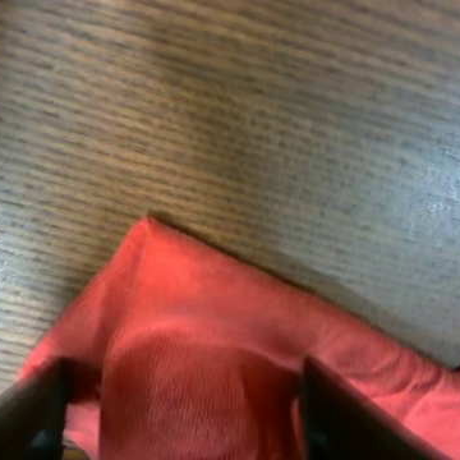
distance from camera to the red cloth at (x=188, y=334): 9 cm.
